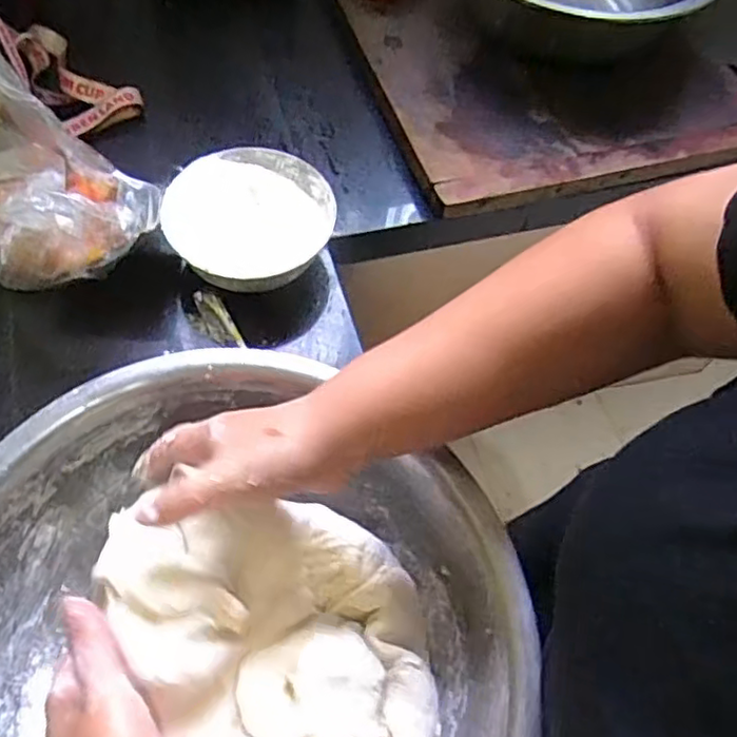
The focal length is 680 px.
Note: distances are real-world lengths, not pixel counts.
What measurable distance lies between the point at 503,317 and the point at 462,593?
0.183 meters

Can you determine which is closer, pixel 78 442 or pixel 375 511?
pixel 78 442

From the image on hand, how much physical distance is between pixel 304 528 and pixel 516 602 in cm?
13.1

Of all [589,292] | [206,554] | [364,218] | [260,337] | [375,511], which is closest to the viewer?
[589,292]

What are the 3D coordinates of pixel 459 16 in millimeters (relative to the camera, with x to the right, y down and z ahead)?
(94, -364, 681)

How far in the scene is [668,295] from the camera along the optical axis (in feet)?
1.172

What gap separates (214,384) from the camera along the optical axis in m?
0.457

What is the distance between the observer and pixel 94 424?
43.4 centimetres

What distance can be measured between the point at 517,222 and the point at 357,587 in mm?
413

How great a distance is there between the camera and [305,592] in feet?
1.424

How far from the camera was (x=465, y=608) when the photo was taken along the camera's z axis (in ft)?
1.426

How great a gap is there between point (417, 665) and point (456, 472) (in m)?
0.112

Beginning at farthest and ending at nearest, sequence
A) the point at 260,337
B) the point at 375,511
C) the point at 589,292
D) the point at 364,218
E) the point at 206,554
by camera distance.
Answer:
1. the point at 364,218
2. the point at 260,337
3. the point at 375,511
4. the point at 206,554
5. the point at 589,292

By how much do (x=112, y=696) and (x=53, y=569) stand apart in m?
0.168

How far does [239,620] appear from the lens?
14.94 inches

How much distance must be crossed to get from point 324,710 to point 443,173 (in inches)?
18.36

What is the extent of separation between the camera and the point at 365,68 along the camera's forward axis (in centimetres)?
73.9

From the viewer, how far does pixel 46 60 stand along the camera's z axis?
2.357ft

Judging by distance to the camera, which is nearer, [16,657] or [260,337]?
[16,657]

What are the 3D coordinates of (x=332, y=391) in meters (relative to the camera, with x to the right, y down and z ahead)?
(-0.019, 0.012, 0.361)

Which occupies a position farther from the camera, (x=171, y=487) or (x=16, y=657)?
(x=16, y=657)

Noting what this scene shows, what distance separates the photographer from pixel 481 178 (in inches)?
25.92

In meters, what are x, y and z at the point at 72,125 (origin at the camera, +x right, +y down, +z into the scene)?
(-0.306, -0.251, 0.662)
